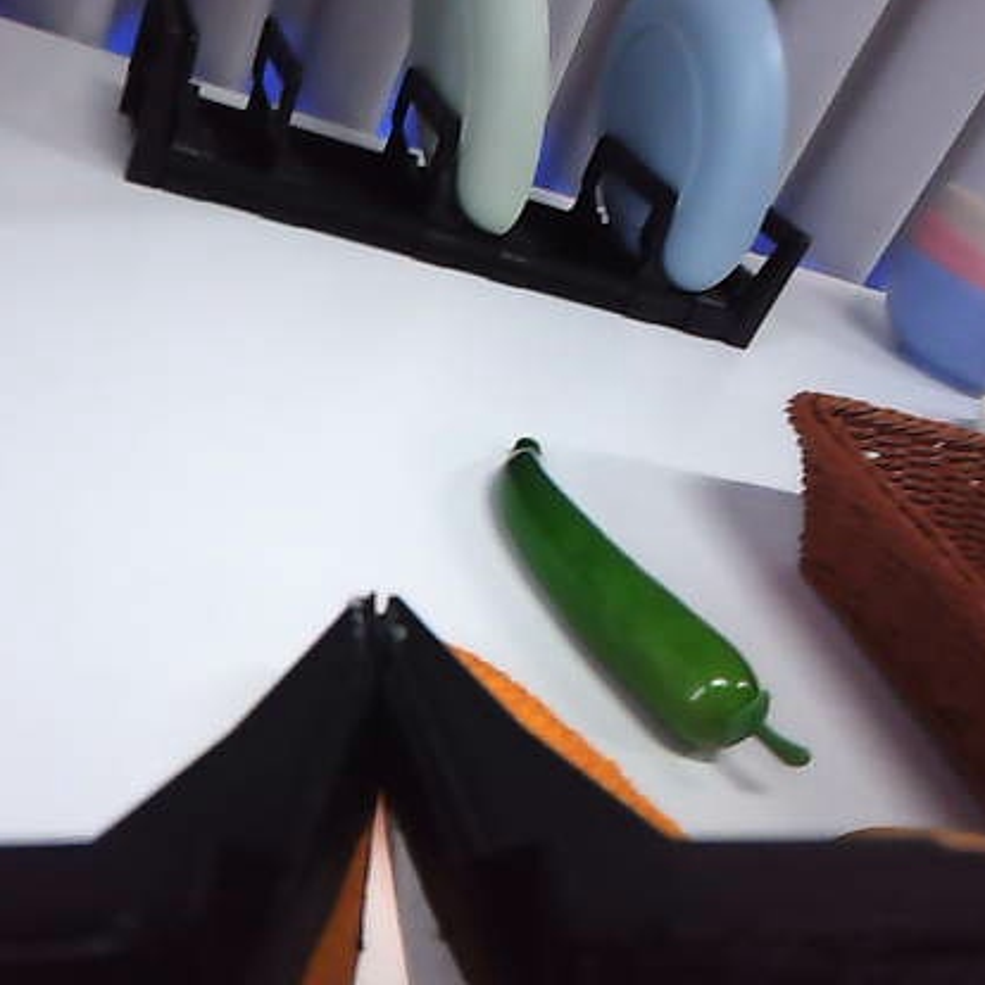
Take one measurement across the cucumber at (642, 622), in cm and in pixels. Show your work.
Physical size ~ 3.4 cm
Edges: (597, 665), (673, 593)
Apparent size = sqrt((673 - 597)**2 + (665 - 593)**2) = 105 px
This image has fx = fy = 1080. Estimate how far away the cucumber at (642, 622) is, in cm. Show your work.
Distance from the camera = focal length * physical size / apparent size = 1080 * 3.4 / 105 = 35.0 cm
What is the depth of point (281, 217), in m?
0.58
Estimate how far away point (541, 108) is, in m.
0.55
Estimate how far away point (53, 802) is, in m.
0.24
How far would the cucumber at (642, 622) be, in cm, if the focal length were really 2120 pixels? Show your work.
Distance from the camera = focal length * physical size / apparent size = 2120 * 3.4 / 105 = 68.6 cm
